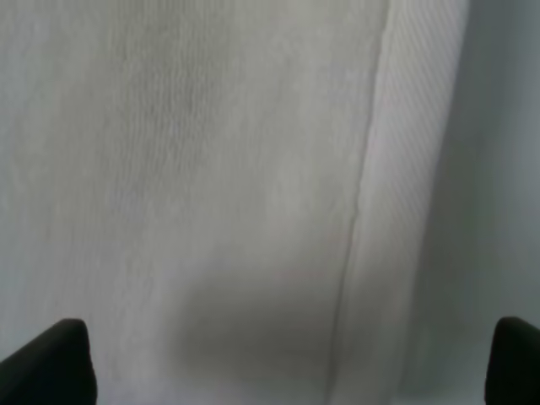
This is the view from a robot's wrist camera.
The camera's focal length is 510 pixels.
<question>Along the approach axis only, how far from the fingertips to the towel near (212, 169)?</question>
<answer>To be level with the towel near (212, 169), the gripper must still advance 43 millimetres.</answer>
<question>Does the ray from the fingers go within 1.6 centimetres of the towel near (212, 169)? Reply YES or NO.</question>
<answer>NO</answer>
